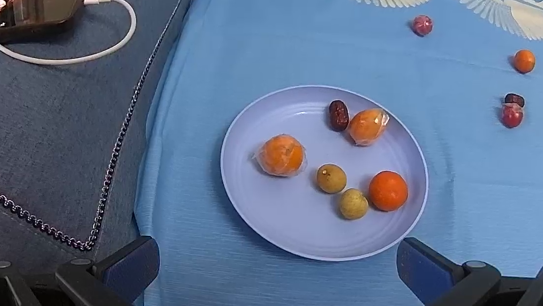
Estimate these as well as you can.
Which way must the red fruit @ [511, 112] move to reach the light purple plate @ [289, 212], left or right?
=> left
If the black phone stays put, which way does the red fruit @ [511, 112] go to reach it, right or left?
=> left
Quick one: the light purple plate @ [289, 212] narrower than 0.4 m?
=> yep
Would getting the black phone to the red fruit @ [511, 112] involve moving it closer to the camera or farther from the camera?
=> farther
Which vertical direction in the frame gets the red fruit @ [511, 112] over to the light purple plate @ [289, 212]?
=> down
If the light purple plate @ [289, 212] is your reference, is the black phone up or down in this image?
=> up
